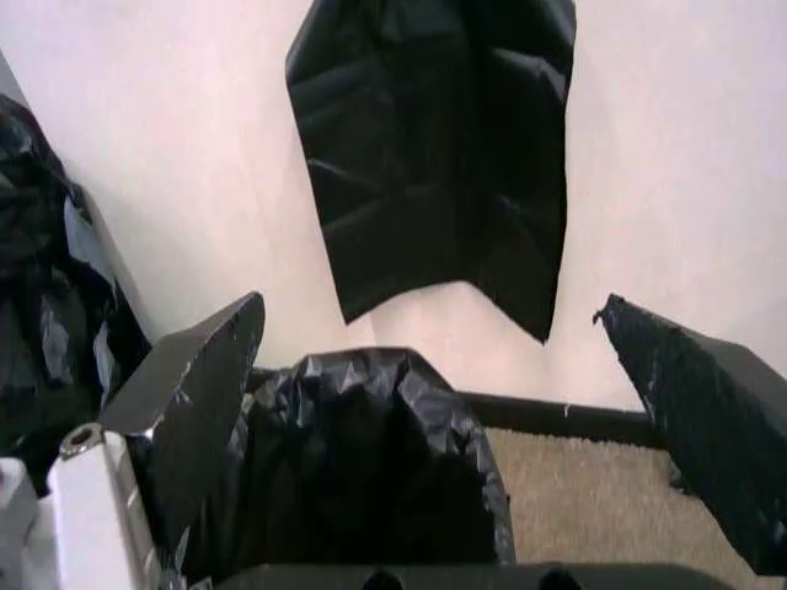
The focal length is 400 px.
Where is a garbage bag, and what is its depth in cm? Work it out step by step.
Location: (431, 101)
Edges: (307, 158), (563, 171)
Size in the image = sqrt((563 - 307)^2 + (171 - 158)^2) = 256 px
Physical size: about 25.3 cm
Depth = focal length * physical size / size in the image = 400 * 25.3 / 256 = 39.5 cm
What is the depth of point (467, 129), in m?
0.425
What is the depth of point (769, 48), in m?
0.341
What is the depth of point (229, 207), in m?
0.574
